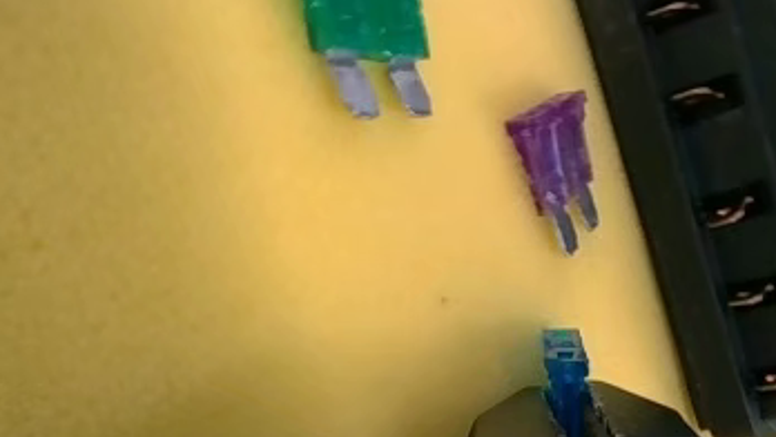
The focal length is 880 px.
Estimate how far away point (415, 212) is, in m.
0.10
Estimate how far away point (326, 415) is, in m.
0.08
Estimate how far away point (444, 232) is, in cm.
10.4
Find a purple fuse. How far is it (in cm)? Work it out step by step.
Position in the image: (549, 134)
Edge pixels: (545, 101), (557, 234)
Span in pixels = sqrt((557 - 545)^2 + (234 - 101)^2) = 134 px
Physical span: about 1.9 cm
Depth = focal length * physical span / span in pixels = 880 * 1.9 / 134 = 12.5 cm
